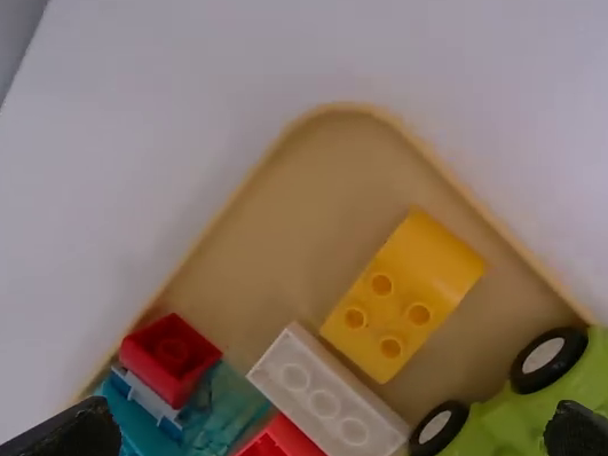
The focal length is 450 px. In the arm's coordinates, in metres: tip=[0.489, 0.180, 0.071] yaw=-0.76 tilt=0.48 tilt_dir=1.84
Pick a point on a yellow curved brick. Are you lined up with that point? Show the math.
Yellow curved brick: pixel (404, 295)
Going straight down, the gripper lands at: (406, 326)
Offset right in the image ≈ 0.000 m
Offset up in the image ≈ 0.011 m
Image right, in the arm's axes = (cos(yaw), sin(yaw)) = (cos(-0.76), sin(-0.76)) = (0.725, -0.689)
Image up, in the arm's axes = (-sin(yaw), cos(yaw)) = (0.689, 0.725)
Move = offset right × image right + offset up × image up = 0.000 × (0.725, -0.689) + 0.011 × (0.689, 0.725) = (0.008, 0.008) m
Target = tip + move = (0.489, 0.180) + (0.008, 0.008) = (0.497, 0.188) m
Length of the move = √(0.008² + 0.008²) = 0.011 m
Lined up (within 0.02 m)? 0.011 < 0.02, so yes
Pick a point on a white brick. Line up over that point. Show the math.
White brick: pixel (328, 400)
Going straight down, the gripper lands at: (406, 326)
Offset right in the image ≈ -0.031 m
Offset up in the image ≈ -0.038 m
Image right, in the arm's axes = (cos(yaw), sin(yaw)) = (cos(-0.76), sin(-0.76)) = (0.725, -0.689)
Image up, in the arm's axes = (-sin(yaw), cos(yaw)) = (0.689, 0.725)
Move = offset right × image right + offset up × image up = -0.031 × (0.725, -0.689) + (-0.038) × (0.689, 0.725) = (-0.049, -0.006) m
Target = tip + move = (0.489, 0.180) + (-0.049, -0.006) = (0.440, 0.174) m
Length of the move = √((-0.049)² + (-0.006)²) = 0.049 m
Lined up to begin with (within 0.02 m)? 0.049 ≥ 0.02, so no
